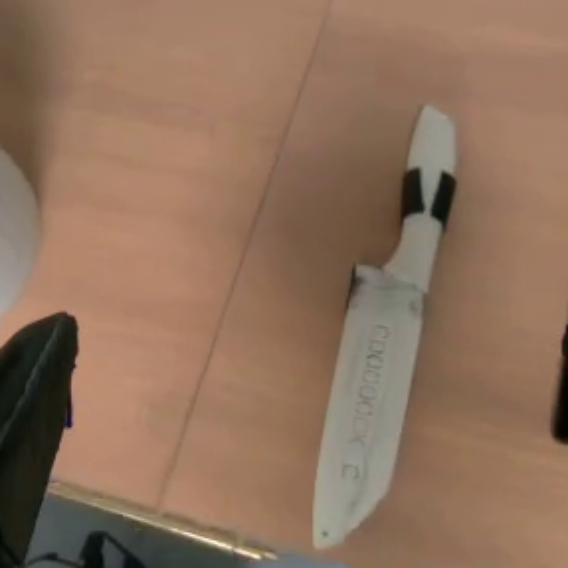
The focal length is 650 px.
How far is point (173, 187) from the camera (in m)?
0.43
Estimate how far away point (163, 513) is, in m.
0.35
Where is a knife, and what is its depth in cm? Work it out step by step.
Pixel: (367, 408)
Edge pixels: (347, 320), (418, 336)
Apparent size = √((418 − 347)² + (336 − 320)²) = 73 px
Physical size ≈ 4.2 cm
Depth = focal length × physical size ÷ apparent size = 650 × 4.2 ÷ 73 = 37.4 cm
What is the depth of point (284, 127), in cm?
44.1
